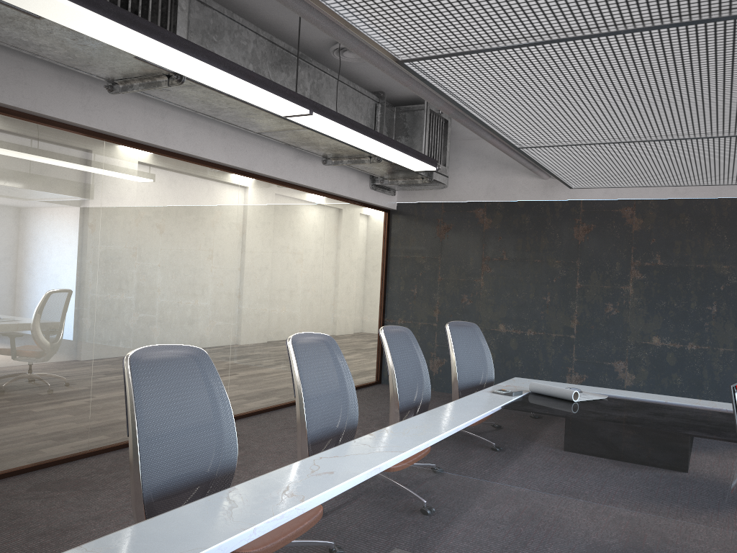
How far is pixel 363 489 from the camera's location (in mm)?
2142

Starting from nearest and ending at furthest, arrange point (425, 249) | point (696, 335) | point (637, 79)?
point (637, 79) → point (696, 335) → point (425, 249)

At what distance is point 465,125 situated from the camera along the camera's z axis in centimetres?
543

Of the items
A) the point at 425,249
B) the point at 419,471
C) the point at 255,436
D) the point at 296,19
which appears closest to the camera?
the point at 419,471

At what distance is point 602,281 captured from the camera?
24.8ft

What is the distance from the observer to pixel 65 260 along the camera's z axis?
15.1 feet

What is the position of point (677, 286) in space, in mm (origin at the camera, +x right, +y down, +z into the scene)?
(3473, 117, 7171)

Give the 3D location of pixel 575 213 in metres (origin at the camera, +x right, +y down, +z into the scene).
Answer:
(2.51, -0.76, 7.73)

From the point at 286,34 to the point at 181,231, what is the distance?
1.88m

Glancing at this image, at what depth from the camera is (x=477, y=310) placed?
829cm

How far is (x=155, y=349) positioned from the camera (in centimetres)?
235

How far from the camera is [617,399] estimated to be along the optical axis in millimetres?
4177

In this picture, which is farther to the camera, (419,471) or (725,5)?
(419,471)

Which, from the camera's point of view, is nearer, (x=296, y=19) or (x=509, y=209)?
(x=296, y=19)

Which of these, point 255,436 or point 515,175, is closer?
point 255,436

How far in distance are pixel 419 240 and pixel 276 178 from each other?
273 cm

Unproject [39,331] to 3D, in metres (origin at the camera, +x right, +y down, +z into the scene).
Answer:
(-2.29, 0.38, 4.44)

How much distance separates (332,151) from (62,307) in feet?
9.36

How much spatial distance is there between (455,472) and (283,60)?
12.1 ft

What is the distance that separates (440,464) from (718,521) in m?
0.95

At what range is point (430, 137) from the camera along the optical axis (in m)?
6.69

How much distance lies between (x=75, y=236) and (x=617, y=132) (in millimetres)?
3719

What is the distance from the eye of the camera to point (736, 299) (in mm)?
6889
